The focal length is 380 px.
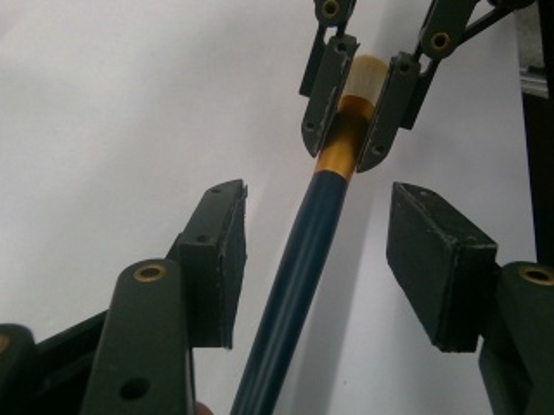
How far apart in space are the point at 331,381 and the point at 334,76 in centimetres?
10.5

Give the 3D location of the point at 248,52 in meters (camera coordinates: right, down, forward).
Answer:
(-0.017, -0.091, 0.221)

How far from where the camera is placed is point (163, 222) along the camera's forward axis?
6.52 inches

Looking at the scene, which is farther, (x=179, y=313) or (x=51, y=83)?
(x=51, y=83)

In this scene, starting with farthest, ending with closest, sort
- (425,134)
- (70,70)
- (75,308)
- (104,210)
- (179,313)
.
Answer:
1. (70,70)
2. (425,134)
3. (104,210)
4. (75,308)
5. (179,313)

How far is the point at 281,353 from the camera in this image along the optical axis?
0.091 metres

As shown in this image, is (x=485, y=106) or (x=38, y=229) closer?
(x=38, y=229)

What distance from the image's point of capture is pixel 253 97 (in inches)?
7.97

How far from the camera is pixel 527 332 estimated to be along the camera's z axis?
57 millimetres

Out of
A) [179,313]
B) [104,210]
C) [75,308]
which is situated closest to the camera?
[179,313]

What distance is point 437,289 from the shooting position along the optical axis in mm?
77

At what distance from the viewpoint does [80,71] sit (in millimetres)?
214

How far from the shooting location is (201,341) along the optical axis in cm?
7.9

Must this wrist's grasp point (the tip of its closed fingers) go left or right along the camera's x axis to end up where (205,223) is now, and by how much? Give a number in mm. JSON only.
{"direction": "left", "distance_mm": 27}

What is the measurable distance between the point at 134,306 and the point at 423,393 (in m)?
0.113

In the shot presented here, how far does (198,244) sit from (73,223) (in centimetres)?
11.6

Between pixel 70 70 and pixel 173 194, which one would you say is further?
pixel 70 70

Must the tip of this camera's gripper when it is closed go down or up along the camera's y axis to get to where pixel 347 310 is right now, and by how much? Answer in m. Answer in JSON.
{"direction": "down", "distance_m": 0.038}

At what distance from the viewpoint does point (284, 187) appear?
0.174m

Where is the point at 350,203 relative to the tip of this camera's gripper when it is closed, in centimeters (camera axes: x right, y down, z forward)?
(2.2, -0.4, 5.9)

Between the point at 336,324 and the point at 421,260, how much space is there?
0.068 meters

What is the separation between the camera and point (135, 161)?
182 mm

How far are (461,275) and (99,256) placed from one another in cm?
13.9

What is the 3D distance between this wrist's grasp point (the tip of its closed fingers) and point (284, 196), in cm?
6.1

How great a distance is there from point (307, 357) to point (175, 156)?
4.34 inches

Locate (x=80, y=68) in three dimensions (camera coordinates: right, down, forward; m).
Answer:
(-0.113, -0.080, 0.215)

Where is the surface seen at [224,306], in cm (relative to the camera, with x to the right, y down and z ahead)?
(-1.1, 2.1, 7.8)
